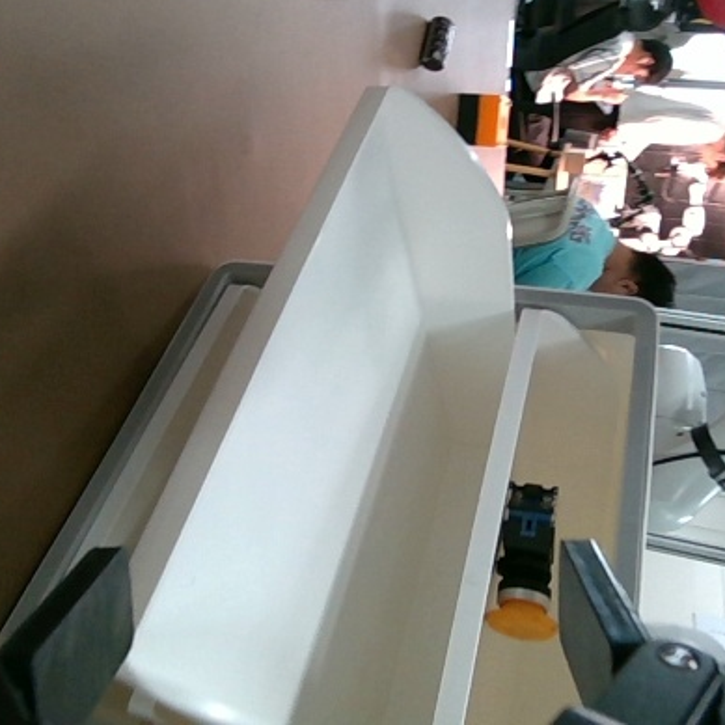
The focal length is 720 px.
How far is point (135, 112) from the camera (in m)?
0.394
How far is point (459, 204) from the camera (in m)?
0.367
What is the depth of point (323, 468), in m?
0.311
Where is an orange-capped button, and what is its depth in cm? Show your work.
Position in the image: (528, 567)
Opposite edges: (520, 485), (520, 640)
Size in the image = 640 - 485 = 155 px
Real size ≈ 8.0 cm
Depth = focal length · real size / size in the image = 720 · 8.0 / 155 = 37.2 cm
